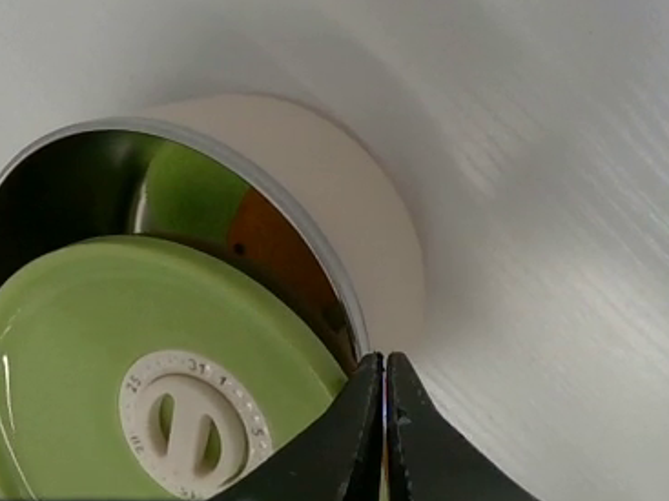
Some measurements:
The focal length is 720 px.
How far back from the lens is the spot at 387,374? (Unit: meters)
0.129 m
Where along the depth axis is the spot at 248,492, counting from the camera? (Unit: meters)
0.078 m
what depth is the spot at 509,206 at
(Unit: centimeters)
20.2 cm
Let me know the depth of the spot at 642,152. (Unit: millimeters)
183 mm
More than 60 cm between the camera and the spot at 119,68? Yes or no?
no
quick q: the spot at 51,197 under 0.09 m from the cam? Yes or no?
no
